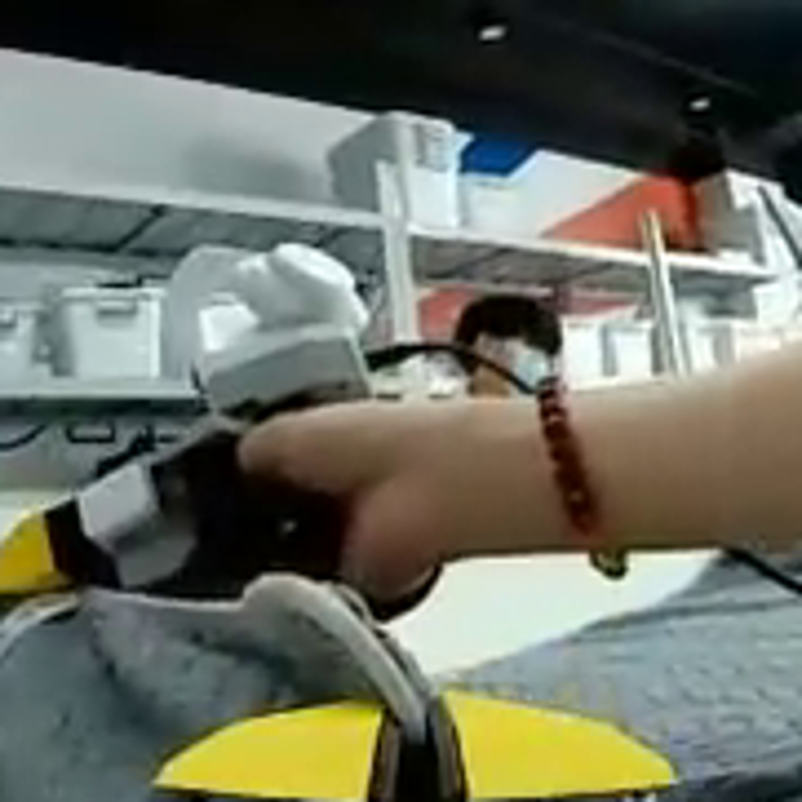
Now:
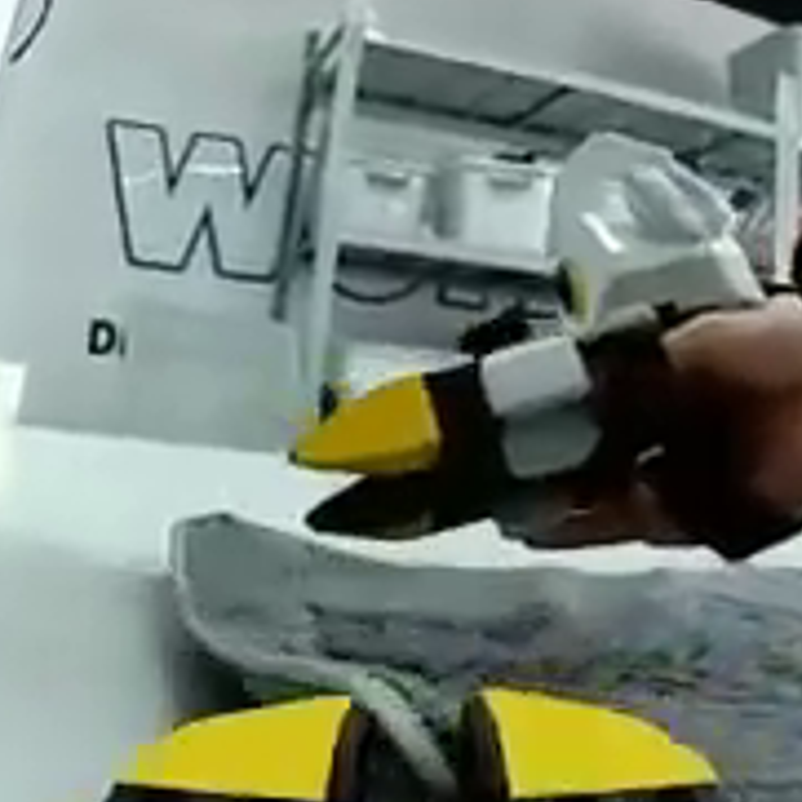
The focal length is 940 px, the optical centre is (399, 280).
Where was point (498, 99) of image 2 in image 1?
[97, 226]
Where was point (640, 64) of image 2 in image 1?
[236, 172]
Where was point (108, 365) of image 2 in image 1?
out of view
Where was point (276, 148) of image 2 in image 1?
out of view
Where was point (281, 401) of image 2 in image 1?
out of view
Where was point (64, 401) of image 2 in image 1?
out of view
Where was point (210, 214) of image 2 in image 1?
out of view
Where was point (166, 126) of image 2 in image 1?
out of view
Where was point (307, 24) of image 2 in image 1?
out of view
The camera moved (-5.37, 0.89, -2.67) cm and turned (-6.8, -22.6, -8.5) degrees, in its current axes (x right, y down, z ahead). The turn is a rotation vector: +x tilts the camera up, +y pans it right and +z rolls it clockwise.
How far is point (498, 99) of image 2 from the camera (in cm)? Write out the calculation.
Same point in image 1: (97, 226)
Lens distortion: too large to triangulate
Estimated depth: about 297.8 cm
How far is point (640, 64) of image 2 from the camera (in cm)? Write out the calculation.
Same point in image 1: (236, 172)
Lens distortion: too large to triangulate
Estimated depth: about 352.9 cm
